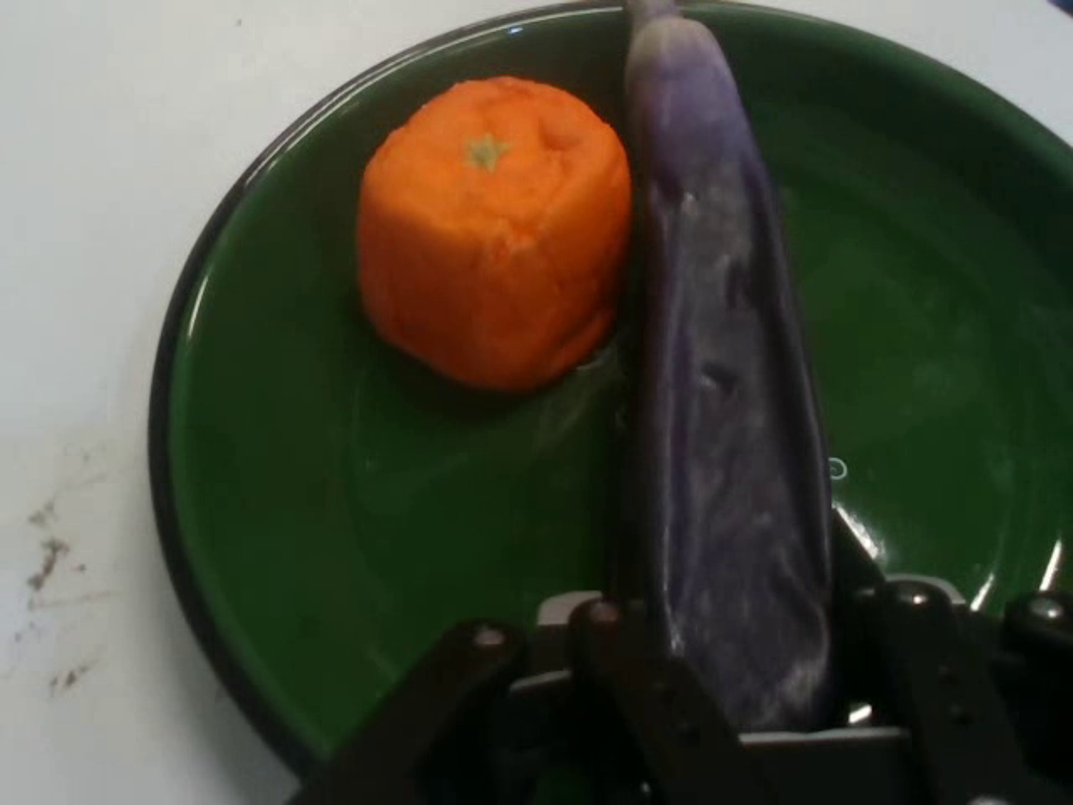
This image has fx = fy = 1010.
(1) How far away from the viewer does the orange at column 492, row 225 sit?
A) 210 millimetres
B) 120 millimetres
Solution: A)
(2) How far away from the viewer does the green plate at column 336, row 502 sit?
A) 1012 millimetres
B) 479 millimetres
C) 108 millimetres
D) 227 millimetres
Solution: D)
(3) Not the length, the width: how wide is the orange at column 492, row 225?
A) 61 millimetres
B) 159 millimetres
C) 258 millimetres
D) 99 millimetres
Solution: A)
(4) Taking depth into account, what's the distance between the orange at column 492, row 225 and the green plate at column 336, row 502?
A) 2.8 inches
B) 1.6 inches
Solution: A)
